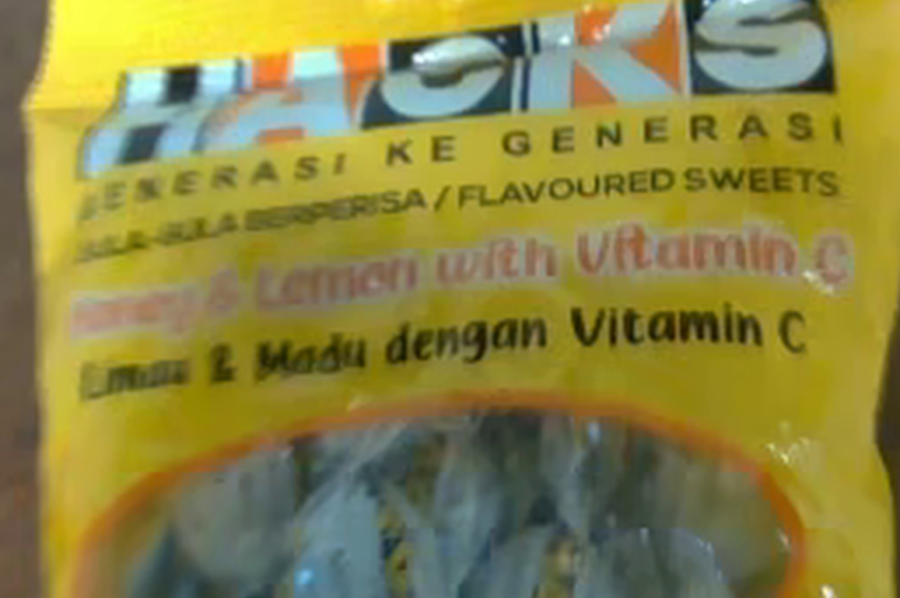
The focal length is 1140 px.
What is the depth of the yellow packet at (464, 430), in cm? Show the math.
Physical span ≈ 9.1 cm
Endpoints: (48, 432), (871, 429)
Apparent span = √((871 - 48)² + (432 - 429)²) = 823 px
Depth = focal length × physical span / apparent span = 1140 × 9.1 / 823 = 12.6 cm
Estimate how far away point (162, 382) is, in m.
0.127
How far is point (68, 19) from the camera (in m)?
0.156
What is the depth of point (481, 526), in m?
0.114
